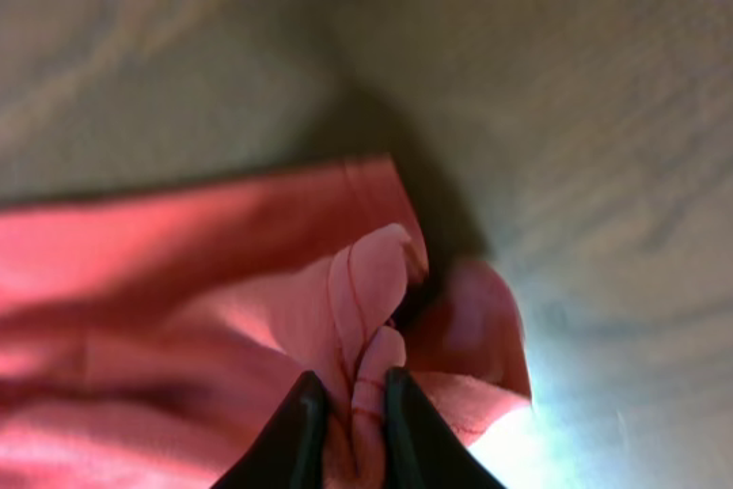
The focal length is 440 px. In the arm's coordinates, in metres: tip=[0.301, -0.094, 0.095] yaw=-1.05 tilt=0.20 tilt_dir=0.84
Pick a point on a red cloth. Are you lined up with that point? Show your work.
Red cloth: at (130, 317)
Where the gripper would land: (368, 264)
Error right in the image ≈ -0.117 m
Error up in the image ≈ -0.031 m
Image right, in the arm's axes = (cos(yaw), sin(yaw)) = (cos(-1.05), sin(-1.05)) = (0.498, -0.867)
Image up, in the arm's axes = (-sin(yaw), cos(yaw)) = (0.867, 0.498)
Move = error right × image right + error up × image up = -0.117 × (0.498, -0.867) + (-0.031) × (0.867, 0.498) = (-0.085, 0.086) m
Goal = tip + move = (0.301, -0.094) + (-0.085, 0.086) = (0.216, -0.008) m
Length of the move = √((-0.085)² + 0.086²) = 0.121 m
Lined up (within 0.02 m)? 0.121 ≥ 0.02, so no
